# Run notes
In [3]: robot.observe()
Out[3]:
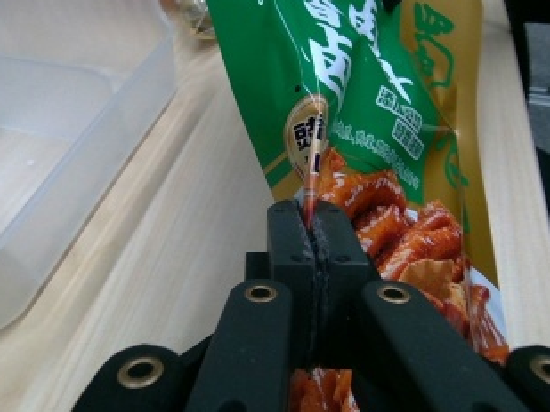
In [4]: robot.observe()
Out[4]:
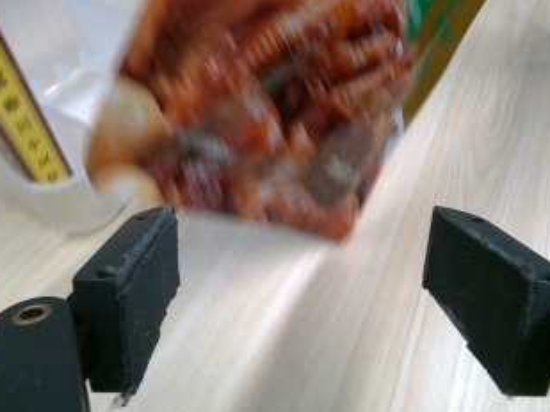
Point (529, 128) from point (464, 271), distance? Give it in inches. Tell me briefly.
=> Point (529, 128) and point (464, 271) are 10.4 in apart.
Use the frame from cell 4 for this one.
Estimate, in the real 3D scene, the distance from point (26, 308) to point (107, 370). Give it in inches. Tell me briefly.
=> In the real scene, point (26, 308) and point (107, 370) are separated by 0.7 in, point to point.
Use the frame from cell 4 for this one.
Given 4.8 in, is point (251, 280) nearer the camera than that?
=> no
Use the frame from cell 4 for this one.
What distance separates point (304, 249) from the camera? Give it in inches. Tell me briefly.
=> The distance between the lens and point (304, 249) is 8.6 in.
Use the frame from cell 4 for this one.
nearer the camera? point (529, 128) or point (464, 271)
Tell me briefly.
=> Of the two, point (529, 128) and point (464, 271), the one nearest the camera is point (464, 271).
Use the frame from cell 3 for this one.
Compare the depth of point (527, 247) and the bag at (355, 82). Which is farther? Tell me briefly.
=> Measured from the camera, the farther of point (527, 247) and the bag at (355, 82) is point (527, 247).
